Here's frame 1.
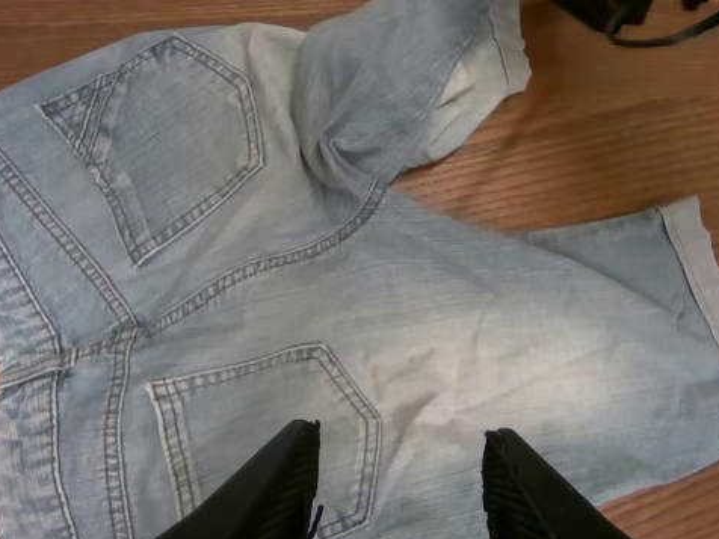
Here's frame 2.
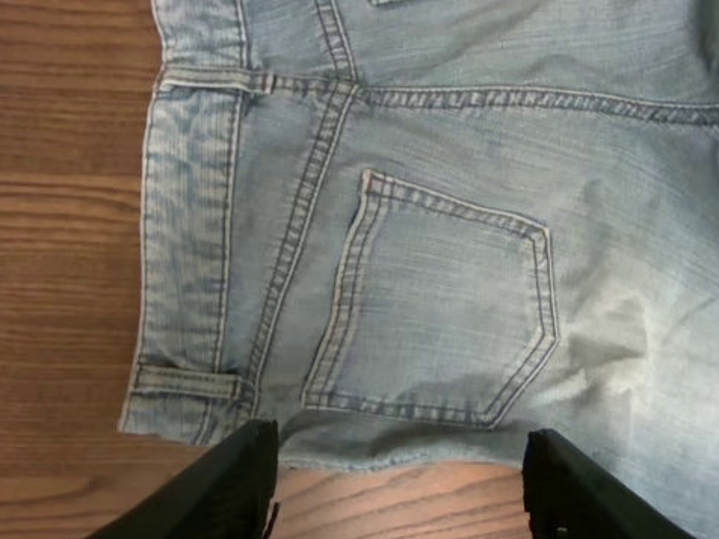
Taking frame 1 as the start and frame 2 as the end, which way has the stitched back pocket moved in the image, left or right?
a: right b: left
a: right
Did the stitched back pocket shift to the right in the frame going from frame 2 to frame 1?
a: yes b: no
b: no
